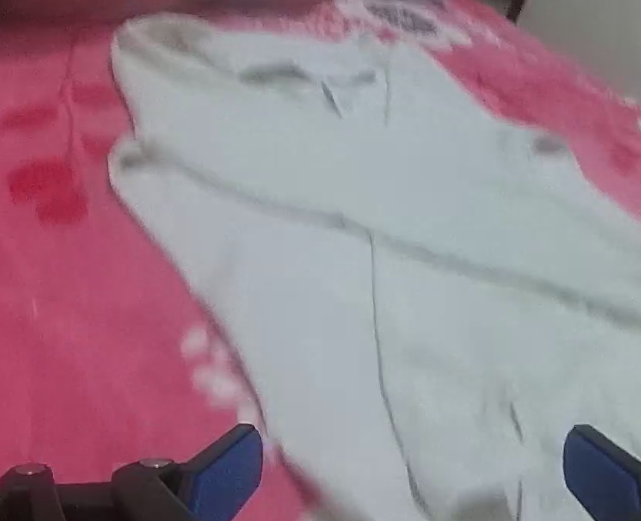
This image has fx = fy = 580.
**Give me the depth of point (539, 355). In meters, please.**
about 0.297m

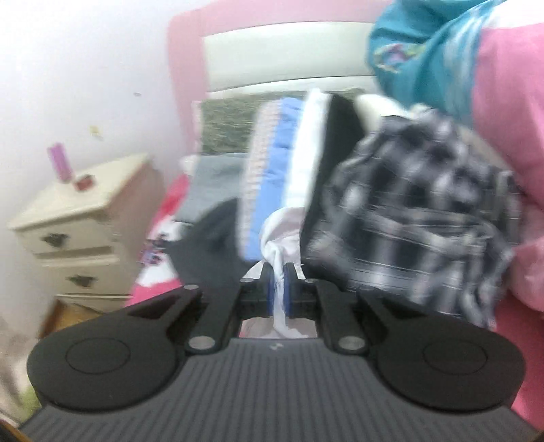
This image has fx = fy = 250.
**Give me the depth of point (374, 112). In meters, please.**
about 0.280m

